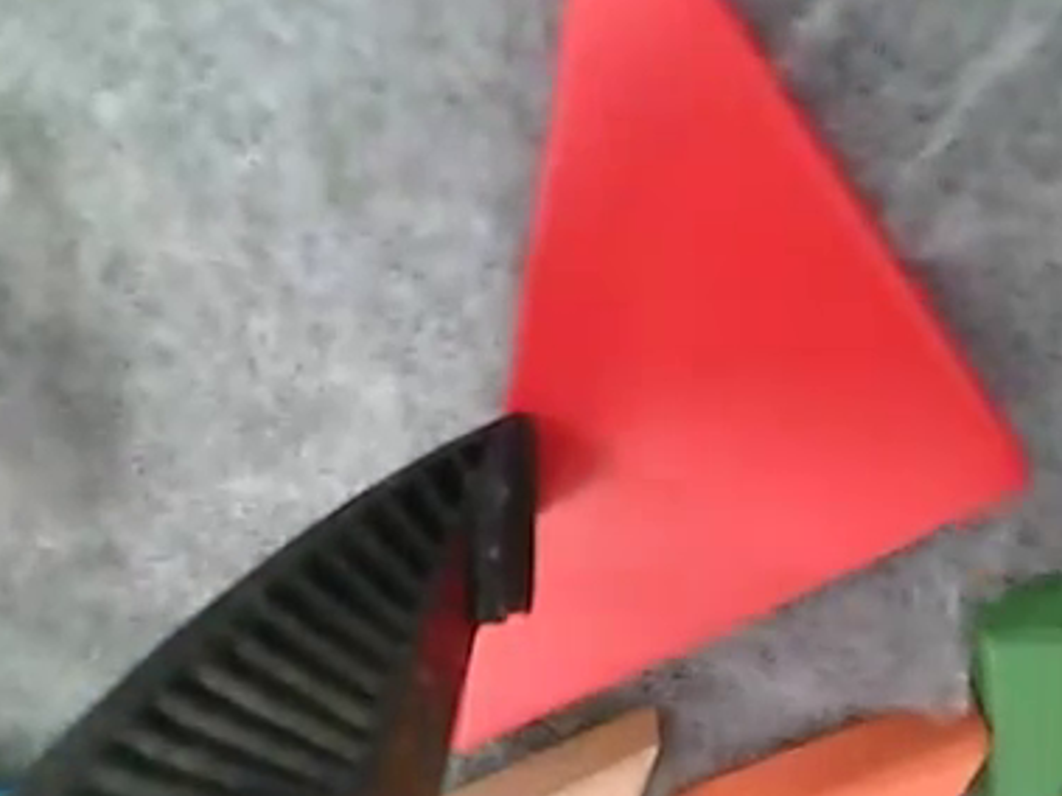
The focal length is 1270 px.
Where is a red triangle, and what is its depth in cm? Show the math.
Pixel: (696, 309)
Endpoints: (524, 288), (959, 351)
Size in the image = √((959 − 524)² + (351 − 288)²) = 440 px
Physical size ≈ 3.8 cm
Depth = focal length × physical size / size in the image = 1270 × 3.8 / 440 = 11.0 cm
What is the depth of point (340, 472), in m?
0.128
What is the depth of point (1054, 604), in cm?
12.6
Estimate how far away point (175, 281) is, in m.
0.120
